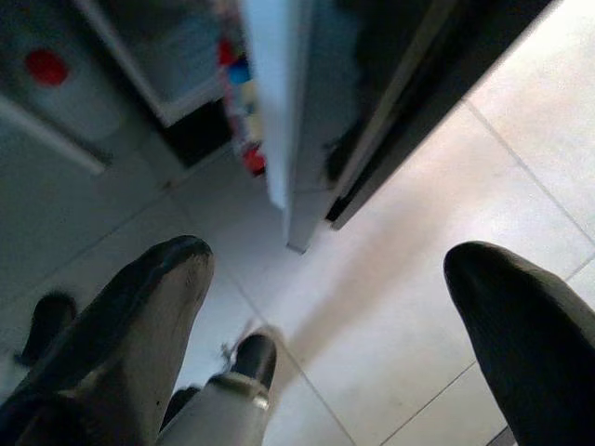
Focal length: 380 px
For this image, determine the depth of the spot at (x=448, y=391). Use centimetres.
66 centimetres

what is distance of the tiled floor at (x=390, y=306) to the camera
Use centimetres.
67 centimetres

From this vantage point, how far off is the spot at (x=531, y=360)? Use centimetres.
7 centimetres

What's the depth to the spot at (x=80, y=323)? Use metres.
0.06 metres

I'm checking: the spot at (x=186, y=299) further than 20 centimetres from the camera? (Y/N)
N

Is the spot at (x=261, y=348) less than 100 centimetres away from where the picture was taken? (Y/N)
Y

